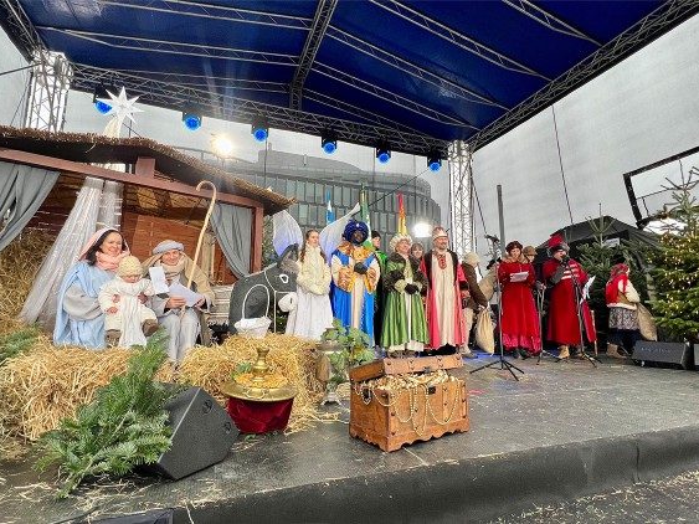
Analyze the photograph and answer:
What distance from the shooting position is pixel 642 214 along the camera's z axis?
9203 mm

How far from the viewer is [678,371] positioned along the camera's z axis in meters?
5.08

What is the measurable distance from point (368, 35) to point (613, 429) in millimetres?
8886

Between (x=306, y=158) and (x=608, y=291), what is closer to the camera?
(x=608, y=291)

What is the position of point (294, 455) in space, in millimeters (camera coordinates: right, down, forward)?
(-319, 1132, 2176)

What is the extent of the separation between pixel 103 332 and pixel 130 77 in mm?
8785

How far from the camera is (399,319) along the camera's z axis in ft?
16.7

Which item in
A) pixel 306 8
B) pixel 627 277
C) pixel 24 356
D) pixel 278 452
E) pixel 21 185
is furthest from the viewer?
pixel 306 8

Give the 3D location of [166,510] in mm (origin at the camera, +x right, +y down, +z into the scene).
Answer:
(-728, 995, 1497)

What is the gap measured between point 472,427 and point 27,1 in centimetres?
1073

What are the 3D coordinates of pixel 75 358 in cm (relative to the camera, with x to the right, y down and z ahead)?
(-197, 69, 271)

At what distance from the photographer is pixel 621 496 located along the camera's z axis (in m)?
2.18

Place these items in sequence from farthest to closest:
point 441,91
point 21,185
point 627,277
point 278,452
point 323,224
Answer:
point 323,224 → point 441,91 → point 627,277 → point 21,185 → point 278,452

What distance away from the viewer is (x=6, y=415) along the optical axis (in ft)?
7.76

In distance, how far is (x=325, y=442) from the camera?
2.40 m

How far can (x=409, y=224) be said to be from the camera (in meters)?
39.8

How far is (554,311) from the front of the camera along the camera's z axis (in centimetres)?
691

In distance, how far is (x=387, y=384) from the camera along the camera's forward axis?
2.39 m

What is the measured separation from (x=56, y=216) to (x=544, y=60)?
11056 millimetres

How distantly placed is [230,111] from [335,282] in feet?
27.9

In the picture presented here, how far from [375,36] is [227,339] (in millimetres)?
7976

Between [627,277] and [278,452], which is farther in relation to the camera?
[627,277]

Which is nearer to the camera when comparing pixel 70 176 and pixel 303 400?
pixel 303 400
